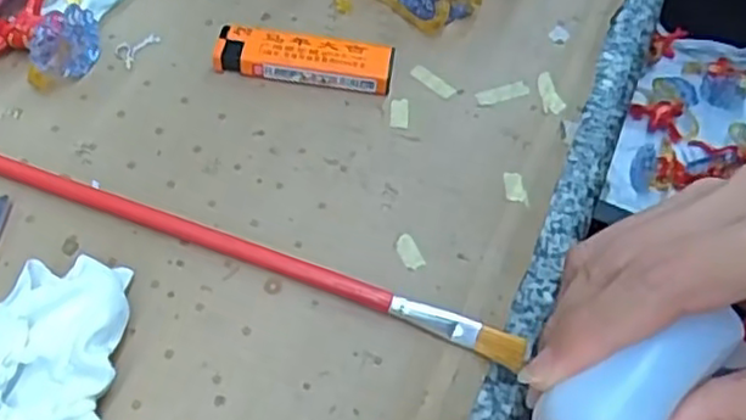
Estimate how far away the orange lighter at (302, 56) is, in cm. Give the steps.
Endpoints: (214, 47), (391, 72)
Real size ≈ 8.2 cm
Size in the image = √((391 − 214)² + (72 − 47)²) = 179 px
Focal length ≈ 770 px
Depth = focal length × real size / size in the image = 770 × 8.2 / 179 = 35.3 cm
